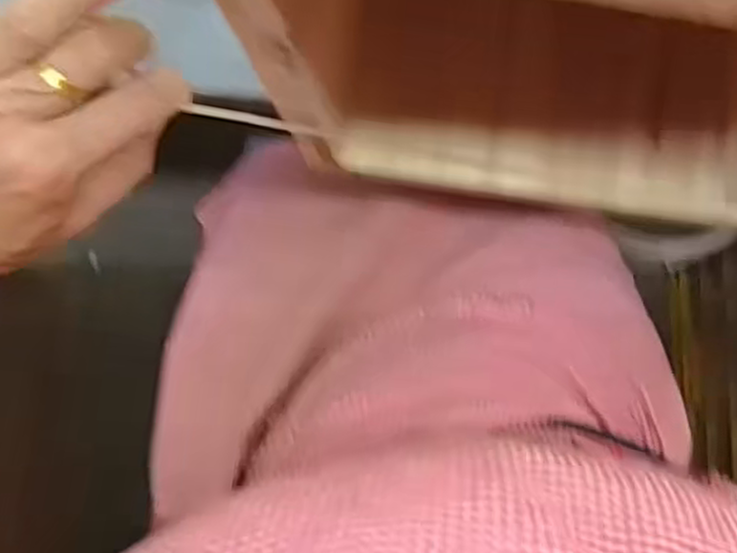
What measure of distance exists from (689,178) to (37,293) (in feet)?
2.857

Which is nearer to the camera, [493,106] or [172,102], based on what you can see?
[172,102]

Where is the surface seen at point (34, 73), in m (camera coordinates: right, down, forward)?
(-0.116, -0.074, 0.306)

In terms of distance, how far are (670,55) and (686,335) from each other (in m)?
0.724

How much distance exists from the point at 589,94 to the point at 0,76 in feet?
0.937

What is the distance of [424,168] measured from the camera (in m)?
0.426

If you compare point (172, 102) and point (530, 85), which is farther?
point (530, 85)

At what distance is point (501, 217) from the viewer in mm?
520

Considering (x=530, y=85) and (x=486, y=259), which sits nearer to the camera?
(x=530, y=85)

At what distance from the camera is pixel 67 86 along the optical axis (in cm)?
30.6

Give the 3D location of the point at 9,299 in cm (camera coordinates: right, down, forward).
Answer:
(-41.8, 2.9, 102.5)

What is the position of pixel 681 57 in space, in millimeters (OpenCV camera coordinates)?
(186, -129, 410)

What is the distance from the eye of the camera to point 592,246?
523mm

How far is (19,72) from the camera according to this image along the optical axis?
306mm

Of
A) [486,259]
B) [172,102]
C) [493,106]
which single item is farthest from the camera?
[486,259]

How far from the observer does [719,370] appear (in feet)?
2.996

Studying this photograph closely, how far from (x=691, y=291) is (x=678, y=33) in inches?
27.16

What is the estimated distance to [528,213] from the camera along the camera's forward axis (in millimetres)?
520

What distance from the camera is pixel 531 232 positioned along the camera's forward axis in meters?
0.512

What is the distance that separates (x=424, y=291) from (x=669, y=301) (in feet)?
2.364

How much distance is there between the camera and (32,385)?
1071 millimetres

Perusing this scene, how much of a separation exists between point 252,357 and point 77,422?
751 millimetres

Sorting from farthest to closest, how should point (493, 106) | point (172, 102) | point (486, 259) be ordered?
point (486, 259) > point (493, 106) > point (172, 102)
